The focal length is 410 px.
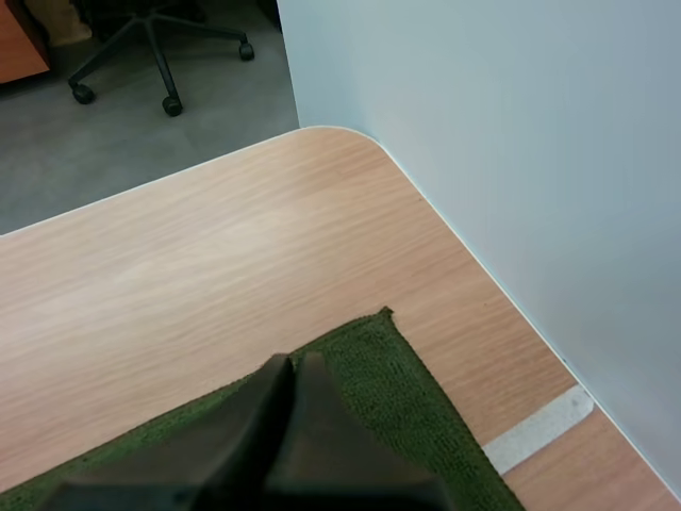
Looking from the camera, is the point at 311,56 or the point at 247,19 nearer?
the point at 311,56

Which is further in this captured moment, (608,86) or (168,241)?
(168,241)

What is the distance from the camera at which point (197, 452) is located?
0.202 ft

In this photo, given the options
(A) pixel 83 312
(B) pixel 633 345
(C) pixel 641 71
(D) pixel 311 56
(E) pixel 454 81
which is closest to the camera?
(C) pixel 641 71

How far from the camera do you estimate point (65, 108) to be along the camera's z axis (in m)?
1.472

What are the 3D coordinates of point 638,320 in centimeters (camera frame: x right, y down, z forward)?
(9.7, 2.0, 13.5)

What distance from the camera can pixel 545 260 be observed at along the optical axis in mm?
165

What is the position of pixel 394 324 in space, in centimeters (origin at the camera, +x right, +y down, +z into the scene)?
(2.3, 3.0, 19.3)

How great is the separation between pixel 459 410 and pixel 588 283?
71 millimetres

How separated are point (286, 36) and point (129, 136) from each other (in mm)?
1248

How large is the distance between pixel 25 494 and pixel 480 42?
0.242 metres

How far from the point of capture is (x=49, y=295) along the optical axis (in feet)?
0.690

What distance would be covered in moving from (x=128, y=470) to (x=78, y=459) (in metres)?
0.151

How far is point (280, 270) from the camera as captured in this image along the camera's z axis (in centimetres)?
21.3

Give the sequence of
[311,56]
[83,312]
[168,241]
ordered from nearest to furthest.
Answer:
[83,312] < [168,241] < [311,56]

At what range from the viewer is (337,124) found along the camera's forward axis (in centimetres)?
31.7

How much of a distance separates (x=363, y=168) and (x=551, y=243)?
0.125 m

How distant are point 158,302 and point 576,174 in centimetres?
19.0

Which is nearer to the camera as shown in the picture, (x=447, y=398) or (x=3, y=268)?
(x=447, y=398)

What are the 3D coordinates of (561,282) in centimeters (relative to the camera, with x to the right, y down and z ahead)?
(8.5, 0.9, 16.2)

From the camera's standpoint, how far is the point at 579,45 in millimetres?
113

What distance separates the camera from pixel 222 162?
25.9cm

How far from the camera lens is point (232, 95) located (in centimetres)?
144.9
